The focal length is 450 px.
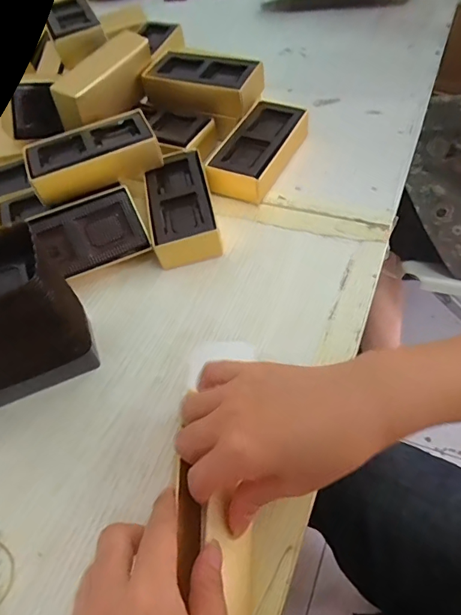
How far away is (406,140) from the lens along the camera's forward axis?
1.486ft

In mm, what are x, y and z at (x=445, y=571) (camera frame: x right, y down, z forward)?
(185, 226, 387)

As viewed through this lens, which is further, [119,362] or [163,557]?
[119,362]

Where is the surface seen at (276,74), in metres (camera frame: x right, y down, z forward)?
(0.057, -0.291, 0.564)

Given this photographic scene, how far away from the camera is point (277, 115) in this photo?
46.1cm

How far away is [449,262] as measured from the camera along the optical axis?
0.687 m

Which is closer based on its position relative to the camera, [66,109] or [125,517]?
[125,517]

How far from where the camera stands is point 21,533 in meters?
0.285

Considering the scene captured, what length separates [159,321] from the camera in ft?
1.184

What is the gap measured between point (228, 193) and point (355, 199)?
0.117 meters

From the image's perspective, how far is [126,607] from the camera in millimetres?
190

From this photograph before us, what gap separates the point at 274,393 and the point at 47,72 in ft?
1.495

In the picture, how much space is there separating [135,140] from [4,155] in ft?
0.528

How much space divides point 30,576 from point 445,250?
65.5 cm

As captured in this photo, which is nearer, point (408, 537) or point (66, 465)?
point (66, 465)

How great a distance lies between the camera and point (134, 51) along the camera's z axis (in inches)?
18.16

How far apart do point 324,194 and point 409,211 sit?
12.55 inches

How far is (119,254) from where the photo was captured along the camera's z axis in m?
0.388

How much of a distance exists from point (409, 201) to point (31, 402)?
23.09 inches

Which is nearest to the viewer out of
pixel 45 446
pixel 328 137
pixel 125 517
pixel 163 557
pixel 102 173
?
pixel 163 557

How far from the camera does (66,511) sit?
29.0cm

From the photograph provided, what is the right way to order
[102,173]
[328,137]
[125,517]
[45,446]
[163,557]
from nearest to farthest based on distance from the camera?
1. [163,557]
2. [125,517]
3. [45,446]
4. [102,173]
5. [328,137]

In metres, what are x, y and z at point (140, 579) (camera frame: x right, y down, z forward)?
(-0.040, 0.120, 0.199)
